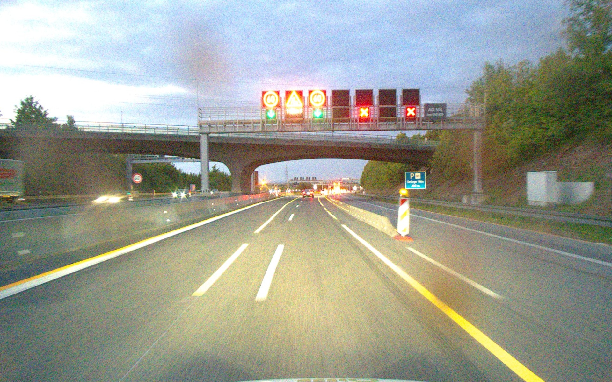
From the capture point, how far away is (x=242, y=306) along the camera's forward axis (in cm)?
686

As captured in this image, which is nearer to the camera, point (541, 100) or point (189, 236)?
point (189, 236)

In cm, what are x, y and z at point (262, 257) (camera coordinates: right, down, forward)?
(-111, 151, 1170)

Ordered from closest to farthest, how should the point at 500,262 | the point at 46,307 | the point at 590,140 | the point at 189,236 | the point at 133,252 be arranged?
the point at 46,307
the point at 500,262
the point at 133,252
the point at 189,236
the point at 590,140

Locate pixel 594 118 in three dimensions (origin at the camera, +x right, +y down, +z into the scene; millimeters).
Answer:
(19516, -4560, 35370)

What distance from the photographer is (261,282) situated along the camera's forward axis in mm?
8575

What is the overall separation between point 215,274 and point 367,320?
3.88 metres

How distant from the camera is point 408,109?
3983 cm

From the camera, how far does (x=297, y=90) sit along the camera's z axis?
3958 centimetres

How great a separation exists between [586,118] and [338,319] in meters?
35.5

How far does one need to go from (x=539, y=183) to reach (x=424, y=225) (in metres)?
11.0

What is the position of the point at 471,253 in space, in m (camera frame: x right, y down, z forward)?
(4.01, 1.56, 12.86)

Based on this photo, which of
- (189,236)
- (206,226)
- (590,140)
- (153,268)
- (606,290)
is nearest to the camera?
(606,290)

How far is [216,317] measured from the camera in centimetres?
617

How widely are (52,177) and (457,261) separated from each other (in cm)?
7042

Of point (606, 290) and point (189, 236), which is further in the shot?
point (189, 236)

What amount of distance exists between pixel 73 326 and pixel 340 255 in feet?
24.1

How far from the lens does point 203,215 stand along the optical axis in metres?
27.3

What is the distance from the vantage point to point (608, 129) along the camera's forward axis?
3423 cm

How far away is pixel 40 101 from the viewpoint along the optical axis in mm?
75741

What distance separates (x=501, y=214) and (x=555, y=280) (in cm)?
2177

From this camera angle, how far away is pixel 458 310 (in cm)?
670

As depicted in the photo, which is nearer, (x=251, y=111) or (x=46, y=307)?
(x=46, y=307)
